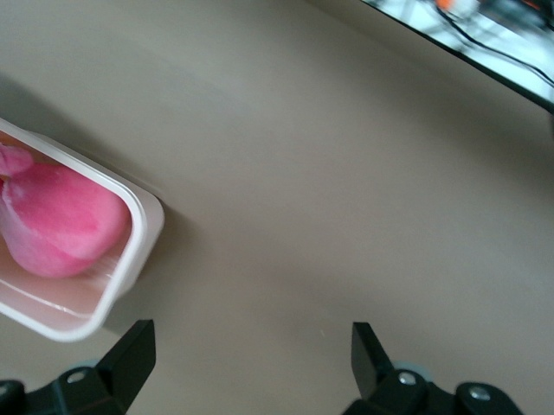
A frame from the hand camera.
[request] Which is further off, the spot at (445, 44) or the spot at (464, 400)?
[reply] the spot at (445, 44)
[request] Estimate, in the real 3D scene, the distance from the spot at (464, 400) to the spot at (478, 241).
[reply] 530 mm
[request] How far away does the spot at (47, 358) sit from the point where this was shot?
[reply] 605 mm
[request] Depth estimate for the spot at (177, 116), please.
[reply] 559 mm
